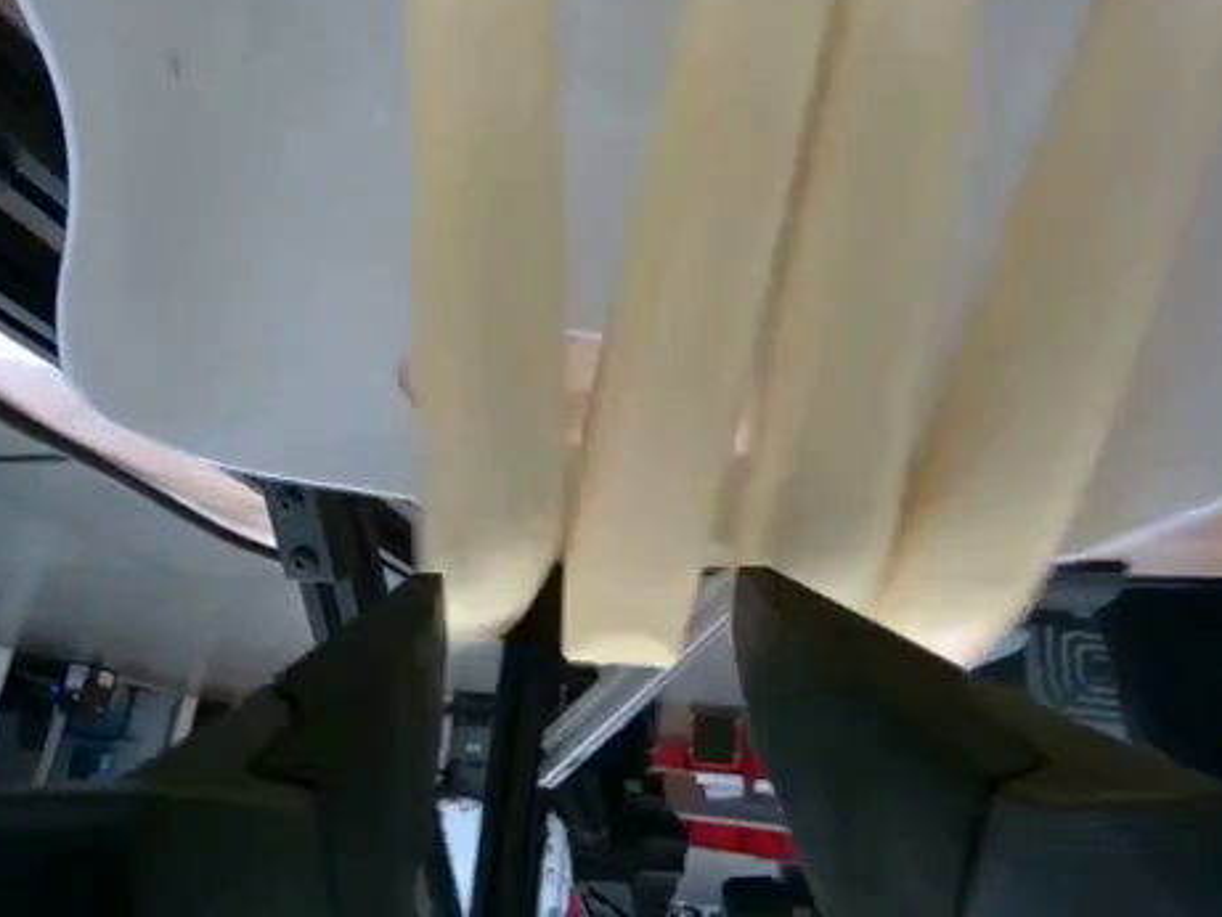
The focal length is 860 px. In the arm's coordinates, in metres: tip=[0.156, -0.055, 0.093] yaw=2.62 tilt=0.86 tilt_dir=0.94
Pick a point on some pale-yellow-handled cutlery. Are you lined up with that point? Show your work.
Pale-yellow-handled cutlery: at (762, 308)
Where the gripper would land if lowered vertically: (586, 554)
Error right in the image ≈ 0.014 m
Error up in the image ≈ 0.029 m
Image right, in the arm's axes = (cos(yaw), sin(yaw)) = (cos(2.62), sin(2.62)) = (-0.867, 0.498)
Image up, in the arm's axes = (-sin(yaw), cos(yaw)) = (-0.498, -0.867)
Move = error right × image right + error up × image up = 0.014 × (-0.867, 0.498) + 0.029 × (-0.498, -0.867) = (-0.027, -0.018) m
New position = tip + move = (0.156, -0.055) + (-0.027, -0.018) = (0.129, -0.073) m
Distance to move = √((-0.027)² + (-0.018)²) = 0.032 m
Lined up (within 0.02 m)? 0.032 ≥ 0.02, so no
